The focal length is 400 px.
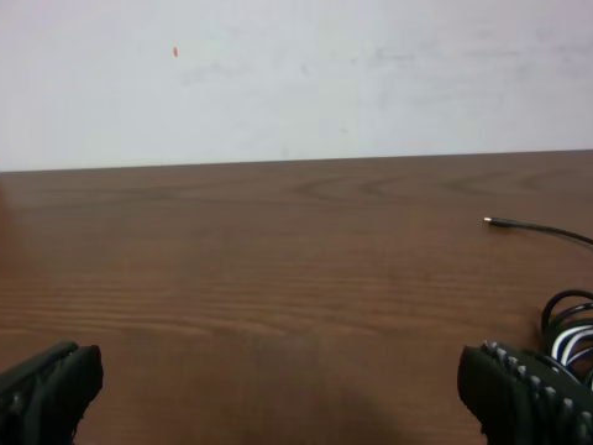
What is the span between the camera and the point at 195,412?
0.873 ft

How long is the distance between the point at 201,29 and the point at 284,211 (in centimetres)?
27.0

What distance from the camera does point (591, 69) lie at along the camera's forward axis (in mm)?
540

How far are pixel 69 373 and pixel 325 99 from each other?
53.1 centimetres

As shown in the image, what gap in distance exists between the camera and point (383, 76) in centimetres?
55.0

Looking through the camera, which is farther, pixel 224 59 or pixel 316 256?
pixel 224 59

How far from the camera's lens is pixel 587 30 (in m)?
0.52

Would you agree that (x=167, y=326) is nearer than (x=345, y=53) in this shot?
Yes

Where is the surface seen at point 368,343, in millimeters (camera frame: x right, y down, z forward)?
(55, 93, 311)

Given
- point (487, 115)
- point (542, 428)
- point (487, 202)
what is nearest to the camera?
point (542, 428)

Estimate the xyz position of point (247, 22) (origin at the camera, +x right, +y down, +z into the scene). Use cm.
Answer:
(-6.4, -26.0, 52.0)

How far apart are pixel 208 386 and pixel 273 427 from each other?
0.187ft

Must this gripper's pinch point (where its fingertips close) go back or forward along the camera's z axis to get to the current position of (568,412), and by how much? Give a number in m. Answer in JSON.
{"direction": "back", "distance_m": 0.027}

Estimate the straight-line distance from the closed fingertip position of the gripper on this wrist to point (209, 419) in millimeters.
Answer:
199

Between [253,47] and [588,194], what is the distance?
1.489 feet

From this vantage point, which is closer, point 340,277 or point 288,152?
point 340,277

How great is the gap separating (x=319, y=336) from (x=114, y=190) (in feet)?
1.29

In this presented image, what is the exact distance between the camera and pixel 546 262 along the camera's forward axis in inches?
15.07

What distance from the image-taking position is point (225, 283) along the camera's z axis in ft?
1.24

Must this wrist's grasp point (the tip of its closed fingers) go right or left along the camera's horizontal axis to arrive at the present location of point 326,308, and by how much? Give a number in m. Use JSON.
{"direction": "right", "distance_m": 0.030}

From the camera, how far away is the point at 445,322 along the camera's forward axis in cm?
32.5

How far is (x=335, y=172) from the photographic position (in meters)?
0.57

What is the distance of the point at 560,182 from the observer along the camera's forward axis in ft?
1.69

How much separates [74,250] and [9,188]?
0.842 feet

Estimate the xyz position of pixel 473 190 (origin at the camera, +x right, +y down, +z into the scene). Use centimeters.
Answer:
(22.0, -3.9, 50.7)

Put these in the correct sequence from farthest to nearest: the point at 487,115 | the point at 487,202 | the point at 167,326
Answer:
the point at 487,115
the point at 487,202
the point at 167,326

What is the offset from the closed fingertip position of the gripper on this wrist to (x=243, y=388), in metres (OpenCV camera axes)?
(-0.033, 0.083, 0.185)
